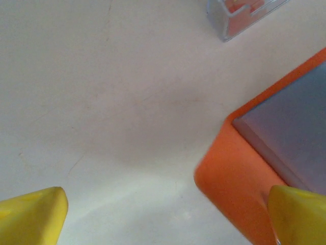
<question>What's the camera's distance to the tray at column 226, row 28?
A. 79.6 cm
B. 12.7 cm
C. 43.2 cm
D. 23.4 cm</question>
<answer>B.</answer>
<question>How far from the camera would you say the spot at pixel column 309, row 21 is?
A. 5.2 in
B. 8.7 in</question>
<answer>A.</answer>
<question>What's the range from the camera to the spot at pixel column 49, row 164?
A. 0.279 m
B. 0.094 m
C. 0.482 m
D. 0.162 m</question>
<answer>D.</answer>
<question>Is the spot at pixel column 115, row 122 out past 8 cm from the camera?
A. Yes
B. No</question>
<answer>A.</answer>
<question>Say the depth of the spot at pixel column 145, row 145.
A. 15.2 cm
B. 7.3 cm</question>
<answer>A.</answer>
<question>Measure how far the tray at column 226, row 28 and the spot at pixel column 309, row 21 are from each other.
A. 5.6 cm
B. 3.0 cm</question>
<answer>A.</answer>
